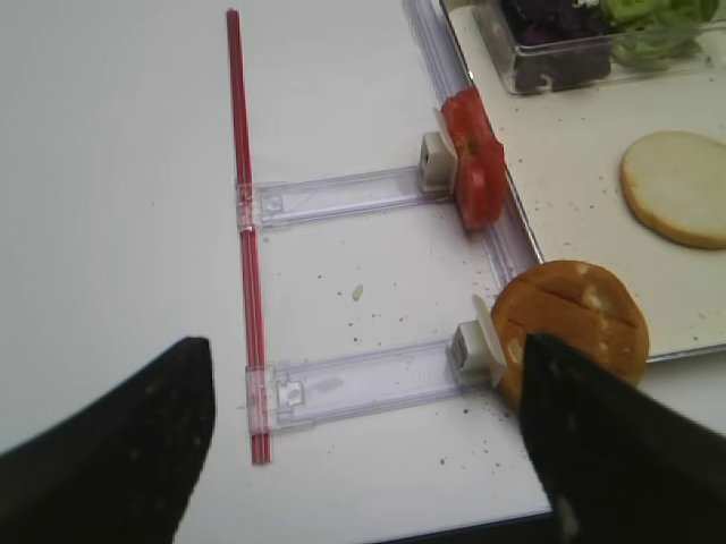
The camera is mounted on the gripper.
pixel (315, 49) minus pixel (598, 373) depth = 388 mm
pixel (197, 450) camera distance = 110 mm
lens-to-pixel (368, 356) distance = 339 mm
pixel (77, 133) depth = 439 mm
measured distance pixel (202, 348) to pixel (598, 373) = 75 mm
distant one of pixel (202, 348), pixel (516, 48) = pixel (516, 48)
